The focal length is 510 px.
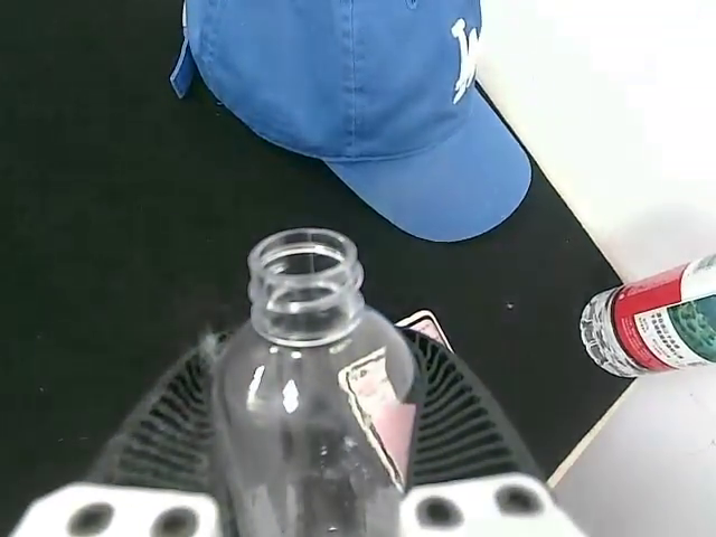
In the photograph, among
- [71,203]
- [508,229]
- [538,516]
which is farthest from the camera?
[508,229]

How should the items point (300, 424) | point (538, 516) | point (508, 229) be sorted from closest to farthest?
point (538, 516) → point (300, 424) → point (508, 229)

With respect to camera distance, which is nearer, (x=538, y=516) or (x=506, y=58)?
(x=538, y=516)

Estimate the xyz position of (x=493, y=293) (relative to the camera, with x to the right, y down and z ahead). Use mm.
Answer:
(95, 20, 338)

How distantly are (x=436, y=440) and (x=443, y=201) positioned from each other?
0.253m

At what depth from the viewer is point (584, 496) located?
0.329 meters

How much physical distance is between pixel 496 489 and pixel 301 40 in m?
0.247

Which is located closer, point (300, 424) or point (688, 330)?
point (300, 424)

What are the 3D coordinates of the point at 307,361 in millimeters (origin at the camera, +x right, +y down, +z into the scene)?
(-9, 20, 103)

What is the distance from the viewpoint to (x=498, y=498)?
0.259ft

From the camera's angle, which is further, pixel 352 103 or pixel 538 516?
pixel 352 103

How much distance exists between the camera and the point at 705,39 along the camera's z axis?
0.961ft

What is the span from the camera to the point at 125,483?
0.082 m

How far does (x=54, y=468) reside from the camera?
0.235 meters

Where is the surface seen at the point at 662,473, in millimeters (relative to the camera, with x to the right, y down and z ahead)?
(217, 146, 352)

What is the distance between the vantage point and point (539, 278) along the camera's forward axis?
354 millimetres

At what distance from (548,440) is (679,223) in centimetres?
17.7

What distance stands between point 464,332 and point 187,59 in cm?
23.9

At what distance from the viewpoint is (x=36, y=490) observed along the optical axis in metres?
0.231

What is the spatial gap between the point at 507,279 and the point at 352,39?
184mm

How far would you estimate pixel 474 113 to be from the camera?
0.337m

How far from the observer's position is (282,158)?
31.6cm

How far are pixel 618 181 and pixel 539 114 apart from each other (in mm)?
76
